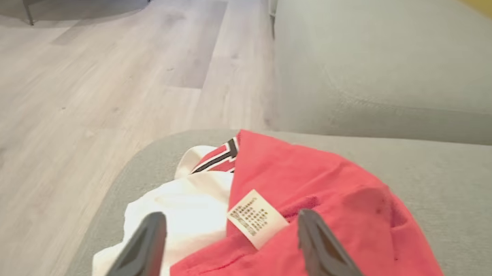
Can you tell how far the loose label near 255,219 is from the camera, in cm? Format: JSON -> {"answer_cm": 20.6}
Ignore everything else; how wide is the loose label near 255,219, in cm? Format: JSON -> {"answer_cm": 3.0}
